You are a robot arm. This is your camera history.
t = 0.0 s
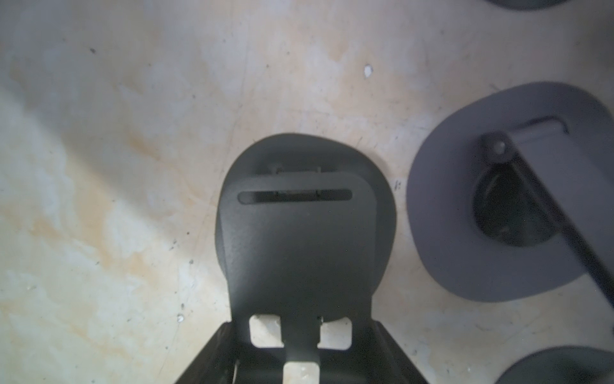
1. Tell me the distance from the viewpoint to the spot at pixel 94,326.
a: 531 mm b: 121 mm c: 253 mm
b
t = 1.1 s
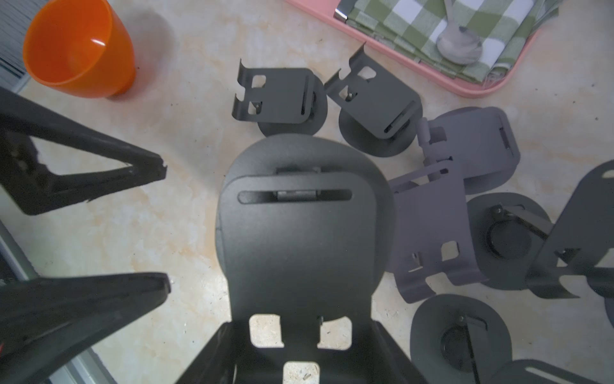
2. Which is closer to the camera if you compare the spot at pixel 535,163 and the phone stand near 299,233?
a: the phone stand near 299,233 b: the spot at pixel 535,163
a
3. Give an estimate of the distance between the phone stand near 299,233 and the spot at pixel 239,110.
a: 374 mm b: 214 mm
b
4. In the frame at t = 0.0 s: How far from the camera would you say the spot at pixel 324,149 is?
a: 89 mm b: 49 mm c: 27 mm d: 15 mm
a
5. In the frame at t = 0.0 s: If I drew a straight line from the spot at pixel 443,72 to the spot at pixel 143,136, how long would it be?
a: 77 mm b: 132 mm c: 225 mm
b
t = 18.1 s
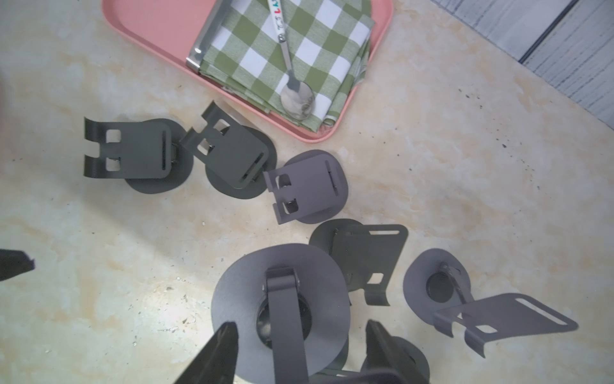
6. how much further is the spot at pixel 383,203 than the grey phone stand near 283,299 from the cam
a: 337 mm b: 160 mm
b
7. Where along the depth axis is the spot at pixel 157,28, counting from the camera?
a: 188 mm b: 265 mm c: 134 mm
b
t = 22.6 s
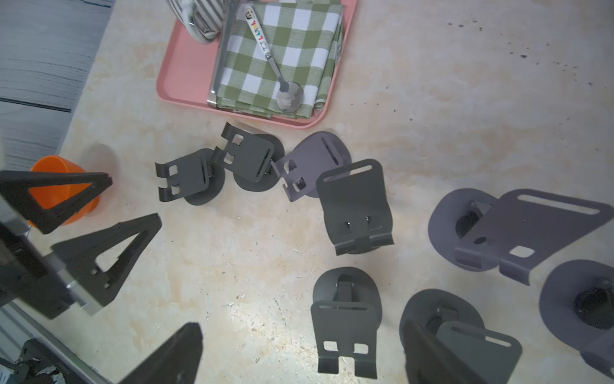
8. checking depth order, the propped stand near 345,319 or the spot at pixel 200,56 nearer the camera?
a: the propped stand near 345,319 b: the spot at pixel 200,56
a
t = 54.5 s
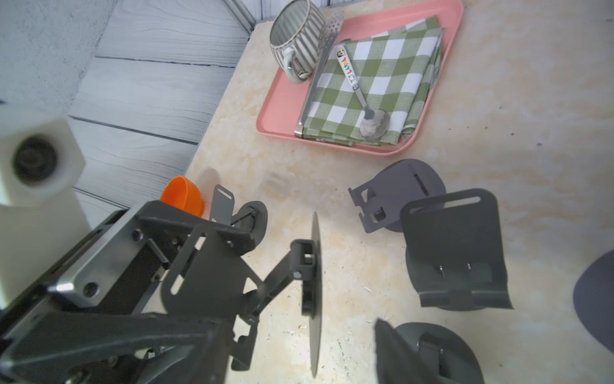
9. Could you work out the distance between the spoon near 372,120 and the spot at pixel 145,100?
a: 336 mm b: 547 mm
b
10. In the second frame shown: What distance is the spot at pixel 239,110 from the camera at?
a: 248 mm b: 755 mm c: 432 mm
a
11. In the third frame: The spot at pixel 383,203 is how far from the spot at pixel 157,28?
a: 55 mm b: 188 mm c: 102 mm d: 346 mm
d
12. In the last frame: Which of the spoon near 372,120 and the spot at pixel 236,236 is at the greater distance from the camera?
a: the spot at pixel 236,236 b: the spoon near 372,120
b
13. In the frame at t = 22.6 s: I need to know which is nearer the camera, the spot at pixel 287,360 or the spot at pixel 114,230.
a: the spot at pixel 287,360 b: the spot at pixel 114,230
b
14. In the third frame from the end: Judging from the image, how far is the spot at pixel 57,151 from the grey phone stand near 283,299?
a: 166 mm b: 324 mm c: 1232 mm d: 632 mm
b
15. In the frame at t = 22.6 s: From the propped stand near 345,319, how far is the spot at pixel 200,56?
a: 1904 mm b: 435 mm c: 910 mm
b
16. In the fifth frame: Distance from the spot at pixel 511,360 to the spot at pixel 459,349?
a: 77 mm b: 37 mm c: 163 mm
b
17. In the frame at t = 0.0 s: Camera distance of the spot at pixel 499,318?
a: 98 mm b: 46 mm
a
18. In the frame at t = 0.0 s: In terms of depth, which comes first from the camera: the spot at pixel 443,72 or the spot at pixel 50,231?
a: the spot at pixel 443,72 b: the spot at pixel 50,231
a
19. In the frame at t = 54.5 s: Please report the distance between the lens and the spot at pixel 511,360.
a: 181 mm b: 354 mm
a
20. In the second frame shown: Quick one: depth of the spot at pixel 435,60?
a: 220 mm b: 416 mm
a
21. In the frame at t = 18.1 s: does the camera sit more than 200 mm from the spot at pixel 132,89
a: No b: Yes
b
